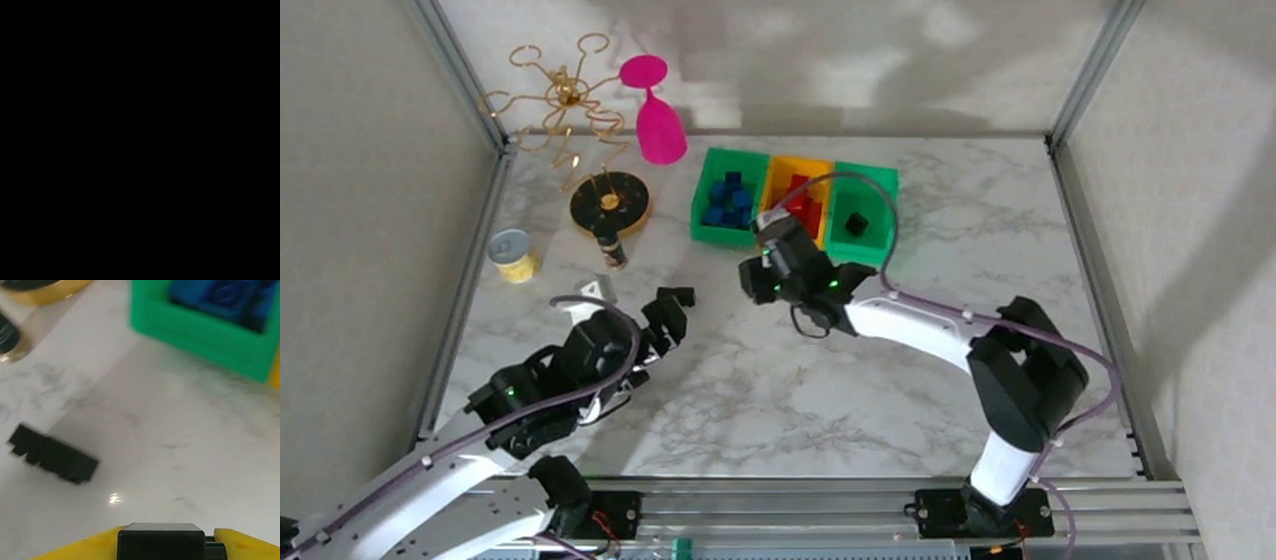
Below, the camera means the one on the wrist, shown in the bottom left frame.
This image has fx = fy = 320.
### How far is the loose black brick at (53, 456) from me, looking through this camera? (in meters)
0.228 m from the camera.

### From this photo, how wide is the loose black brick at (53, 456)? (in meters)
About 0.023 m.

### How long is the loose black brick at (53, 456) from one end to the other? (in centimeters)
I'd say 6.9 cm.

